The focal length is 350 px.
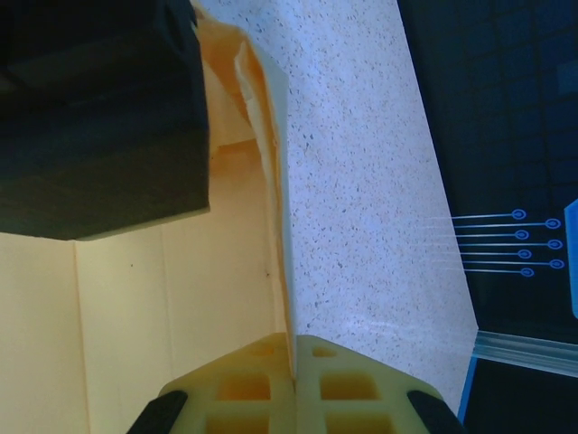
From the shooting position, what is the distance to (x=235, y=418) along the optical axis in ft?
0.192

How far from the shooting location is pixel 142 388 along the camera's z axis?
16.7 cm

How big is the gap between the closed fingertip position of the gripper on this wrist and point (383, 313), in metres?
0.287

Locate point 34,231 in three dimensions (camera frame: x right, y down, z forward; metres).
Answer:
(-0.056, 0.002, 0.076)

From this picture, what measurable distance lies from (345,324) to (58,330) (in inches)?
8.60

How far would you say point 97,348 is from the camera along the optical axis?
155mm

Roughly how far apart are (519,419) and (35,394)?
26.70 inches

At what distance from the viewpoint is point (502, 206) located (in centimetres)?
51.5

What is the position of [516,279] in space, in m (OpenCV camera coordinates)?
(0.370, 0.097, 0.573)

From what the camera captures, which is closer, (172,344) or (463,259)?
(172,344)

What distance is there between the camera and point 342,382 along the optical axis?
0.072 m

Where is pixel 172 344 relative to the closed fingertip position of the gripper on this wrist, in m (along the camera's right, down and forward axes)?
(-0.061, 0.027, 0.083)

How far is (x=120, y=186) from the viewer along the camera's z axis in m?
0.064

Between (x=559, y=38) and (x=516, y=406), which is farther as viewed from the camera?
(x=516, y=406)

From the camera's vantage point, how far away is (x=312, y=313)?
270 millimetres

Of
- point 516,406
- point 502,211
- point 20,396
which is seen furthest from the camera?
point 516,406

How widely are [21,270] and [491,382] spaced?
2.386ft

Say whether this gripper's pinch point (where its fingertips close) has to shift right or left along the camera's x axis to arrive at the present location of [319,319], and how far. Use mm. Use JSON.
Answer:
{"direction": "right", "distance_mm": 21}

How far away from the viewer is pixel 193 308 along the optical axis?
0.606 feet

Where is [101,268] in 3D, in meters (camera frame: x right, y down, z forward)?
(-0.084, 0.021, 0.155)

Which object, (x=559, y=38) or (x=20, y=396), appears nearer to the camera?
(x=20, y=396)

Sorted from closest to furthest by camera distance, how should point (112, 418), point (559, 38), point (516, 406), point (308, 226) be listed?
point (112, 418), point (308, 226), point (559, 38), point (516, 406)

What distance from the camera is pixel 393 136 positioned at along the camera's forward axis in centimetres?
39.1

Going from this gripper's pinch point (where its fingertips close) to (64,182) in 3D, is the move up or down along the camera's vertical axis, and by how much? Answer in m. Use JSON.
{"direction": "up", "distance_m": 0.041}

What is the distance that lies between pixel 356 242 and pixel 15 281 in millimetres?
250

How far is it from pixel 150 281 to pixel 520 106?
47.0cm

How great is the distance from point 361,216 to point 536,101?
283 mm
